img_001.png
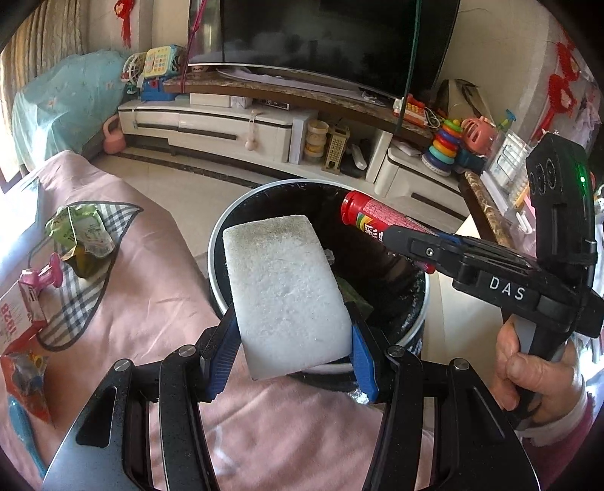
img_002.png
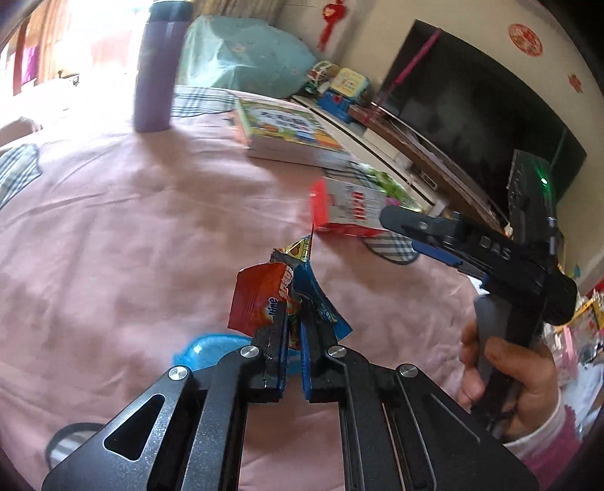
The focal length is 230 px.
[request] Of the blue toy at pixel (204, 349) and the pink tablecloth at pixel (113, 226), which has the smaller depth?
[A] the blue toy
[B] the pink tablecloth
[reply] A
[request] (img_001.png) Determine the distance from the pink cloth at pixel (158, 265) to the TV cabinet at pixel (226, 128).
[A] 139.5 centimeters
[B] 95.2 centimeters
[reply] B
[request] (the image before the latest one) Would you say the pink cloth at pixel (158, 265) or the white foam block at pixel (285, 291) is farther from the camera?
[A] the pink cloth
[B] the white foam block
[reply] A
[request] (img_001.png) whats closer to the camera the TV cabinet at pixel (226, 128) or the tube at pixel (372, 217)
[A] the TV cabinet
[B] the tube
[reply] B
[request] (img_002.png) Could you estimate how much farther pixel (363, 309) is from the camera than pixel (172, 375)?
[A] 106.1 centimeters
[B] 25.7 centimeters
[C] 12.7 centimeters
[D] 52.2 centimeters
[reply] C
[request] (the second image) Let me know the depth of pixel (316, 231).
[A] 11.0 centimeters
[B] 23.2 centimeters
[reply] B
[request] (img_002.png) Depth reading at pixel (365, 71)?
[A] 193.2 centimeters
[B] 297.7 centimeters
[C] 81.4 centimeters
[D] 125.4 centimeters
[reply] D
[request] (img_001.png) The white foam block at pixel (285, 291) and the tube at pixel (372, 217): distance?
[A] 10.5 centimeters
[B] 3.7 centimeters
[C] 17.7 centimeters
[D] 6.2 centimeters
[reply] A
